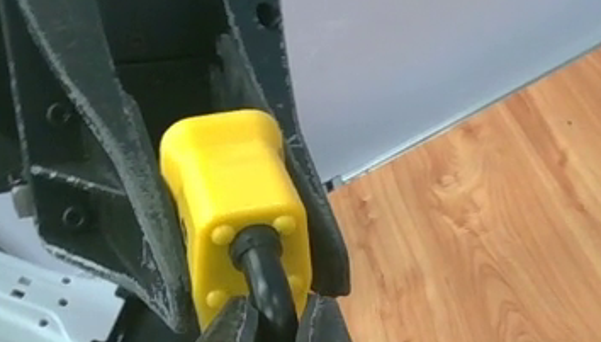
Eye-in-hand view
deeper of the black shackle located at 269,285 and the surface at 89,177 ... the surface at 89,177
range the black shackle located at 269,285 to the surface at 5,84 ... 21.3 cm
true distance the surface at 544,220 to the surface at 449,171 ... 11.9 cm
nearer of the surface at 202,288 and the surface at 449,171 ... the surface at 202,288
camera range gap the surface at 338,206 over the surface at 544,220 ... 14.8 cm
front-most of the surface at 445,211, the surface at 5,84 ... the surface at 5,84
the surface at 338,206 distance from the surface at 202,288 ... 56.3 cm
